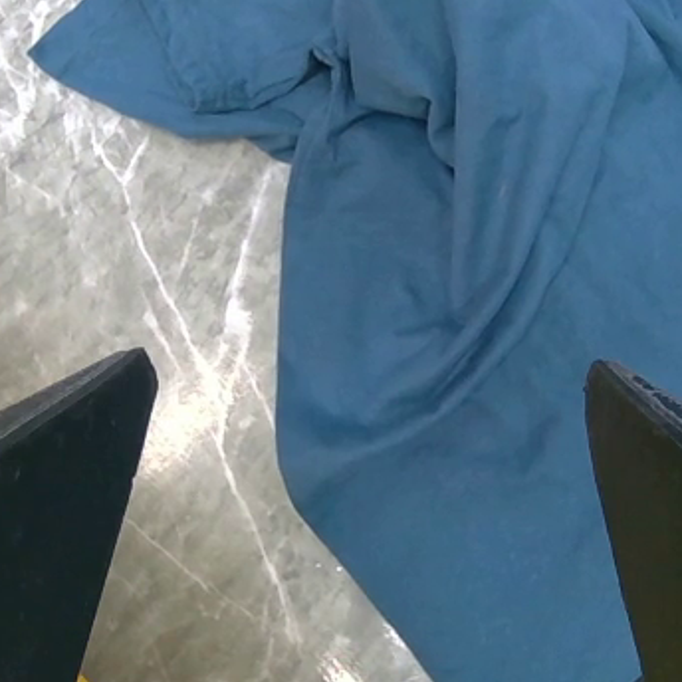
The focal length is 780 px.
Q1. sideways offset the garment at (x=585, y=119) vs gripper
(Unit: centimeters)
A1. The lateral offset of the garment at (x=585, y=119) from the gripper fingertips is 9.5 centimeters to the right.

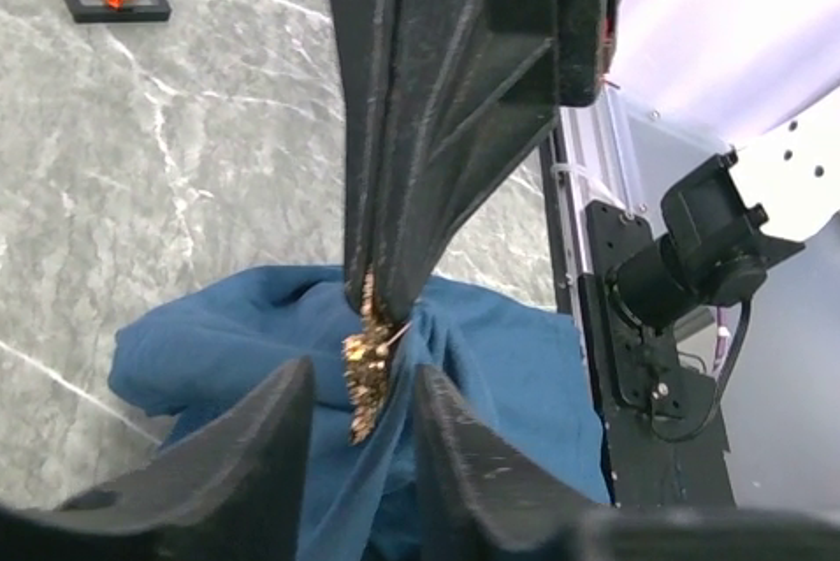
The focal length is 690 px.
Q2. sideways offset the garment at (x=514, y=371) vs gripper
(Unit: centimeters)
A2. The lateral offset of the garment at (x=514, y=371) from the gripper fingertips is 9.2 centimeters to the right.

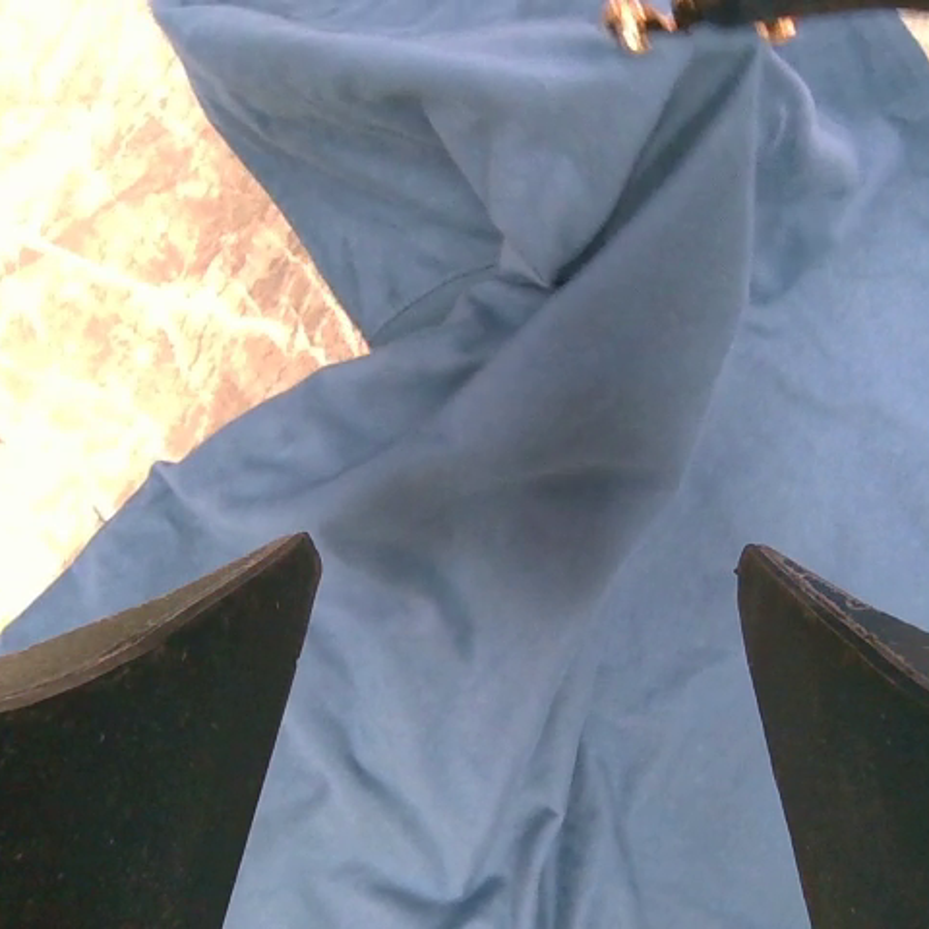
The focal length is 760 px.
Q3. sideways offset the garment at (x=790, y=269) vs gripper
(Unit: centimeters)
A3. The lateral offset of the garment at (x=790, y=269) from the gripper fingertips is 10.6 centimeters to the right.

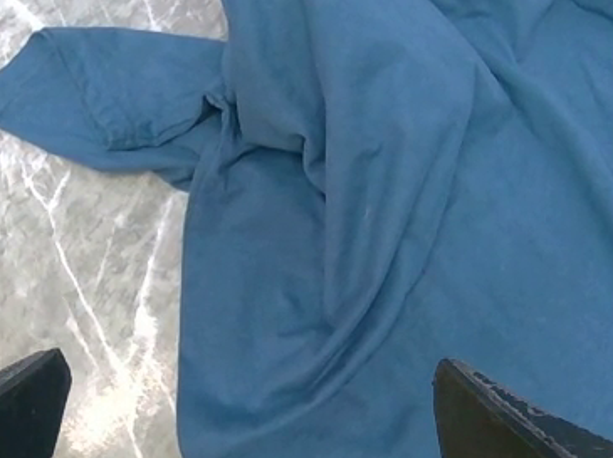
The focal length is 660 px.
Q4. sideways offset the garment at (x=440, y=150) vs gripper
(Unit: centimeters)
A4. The lateral offset of the garment at (x=440, y=150) from the gripper fingertips is 9.8 centimeters to the right.

